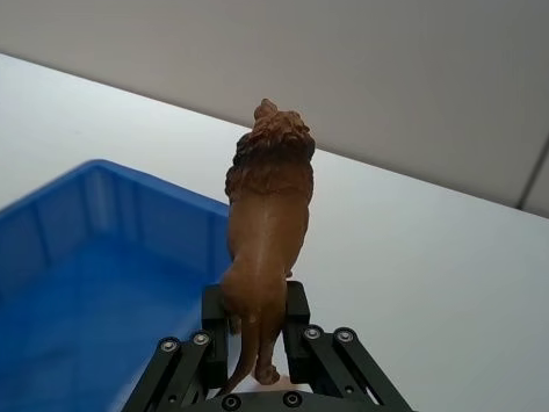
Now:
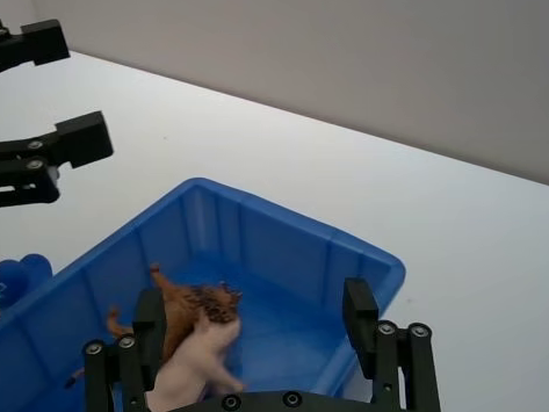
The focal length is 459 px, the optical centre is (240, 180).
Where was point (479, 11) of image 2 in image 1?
[359, 25]
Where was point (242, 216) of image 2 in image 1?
[137, 194]
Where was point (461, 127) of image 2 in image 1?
[348, 128]
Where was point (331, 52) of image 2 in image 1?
[237, 58]
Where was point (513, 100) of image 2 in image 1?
[389, 104]
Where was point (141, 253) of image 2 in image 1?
[38, 226]
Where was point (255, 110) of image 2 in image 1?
[168, 110]
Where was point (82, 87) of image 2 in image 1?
out of view
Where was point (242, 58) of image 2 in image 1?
[157, 61]
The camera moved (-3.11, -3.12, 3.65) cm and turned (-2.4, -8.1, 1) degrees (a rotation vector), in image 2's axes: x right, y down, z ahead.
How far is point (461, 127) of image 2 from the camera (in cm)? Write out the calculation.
Same point in image 1: (348, 128)
Lens distortion: small
Corrected for the turn = (348, 128) rotated by (2.4, 8.1, -1) degrees = (419, 103)
Shift in x = 419 − 461 = -42 px
Pixels from centre = 419 − 240 = 179 px
Depth = (focal length × move right − pixels from centre × move ahead) / shift = (459 × (-3.11) − 179 × 3.65) / (-42) = (-1427.49 − 653.35) / (-42) = -2080.84 / (-42) = 49.5 cm
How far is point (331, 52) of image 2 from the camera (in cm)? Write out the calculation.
Same point in image 1: (237, 58)
Lens distortion: small
Corrected for the turn = (237, 58) rotated by (2.4, 8.1, -1) degrees = (300, 35)
Shift in x = 300 − 331 = -31 px
Pixels from centre = 300 − 240 = 60 px
Depth = (focal length × move right − pixels from centre × move ahead) / shift = (459 × (-3.11) − 60 × 3.65) / (-31) = (-1427.49 − 219) / (-31) = -1646.49 / (-31) = 53.1 cm
